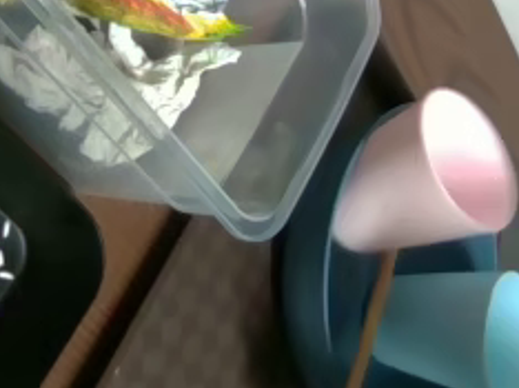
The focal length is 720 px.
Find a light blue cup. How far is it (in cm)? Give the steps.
Location: (460, 315)
Edge pixels: (444, 383), (479, 271)
Size in pixels = sqrt((479 - 444)^2 + (383 - 271)^2) = 117 px
True size: about 6.8 cm
Distance from the camera = focal length * true size / size in pixels = 720 * 6.8 / 117 = 41.8 cm
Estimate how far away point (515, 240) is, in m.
0.61
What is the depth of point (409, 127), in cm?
37.2
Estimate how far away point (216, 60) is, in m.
0.30
